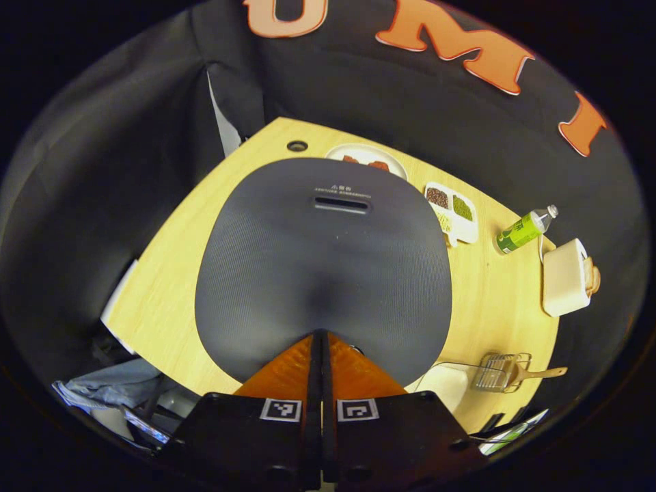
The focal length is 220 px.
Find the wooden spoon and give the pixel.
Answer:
(538, 374)

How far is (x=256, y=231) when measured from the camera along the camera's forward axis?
15.9 cm

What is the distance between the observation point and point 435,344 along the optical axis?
5.74 inches

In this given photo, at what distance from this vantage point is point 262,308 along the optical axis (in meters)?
0.139

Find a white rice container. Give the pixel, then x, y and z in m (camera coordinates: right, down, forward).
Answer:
[445,386], at (0.208, 0.273, 0.260)

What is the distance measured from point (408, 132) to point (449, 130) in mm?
125

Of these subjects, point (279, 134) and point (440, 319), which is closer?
point (440, 319)

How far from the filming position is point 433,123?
441mm

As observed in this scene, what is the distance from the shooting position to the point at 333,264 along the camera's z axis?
15.7 cm

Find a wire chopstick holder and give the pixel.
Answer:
(497,372)

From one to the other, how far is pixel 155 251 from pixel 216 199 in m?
0.182

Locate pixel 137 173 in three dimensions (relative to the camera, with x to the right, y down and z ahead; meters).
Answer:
(-0.657, -0.294, 0.499)

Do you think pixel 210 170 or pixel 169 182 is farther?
pixel 210 170

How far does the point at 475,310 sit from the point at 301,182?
1.430ft

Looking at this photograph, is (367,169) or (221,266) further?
(367,169)

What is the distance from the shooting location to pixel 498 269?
1.358 ft

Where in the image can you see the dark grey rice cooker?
(323, 266)

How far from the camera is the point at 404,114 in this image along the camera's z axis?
461 mm

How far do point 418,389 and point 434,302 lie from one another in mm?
245

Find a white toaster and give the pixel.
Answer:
(566, 277)

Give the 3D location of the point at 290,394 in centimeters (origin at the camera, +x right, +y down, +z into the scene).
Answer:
(-1.5, 7.1, 7.1)

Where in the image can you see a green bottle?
(525, 230)

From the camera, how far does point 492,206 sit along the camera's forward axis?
514 mm
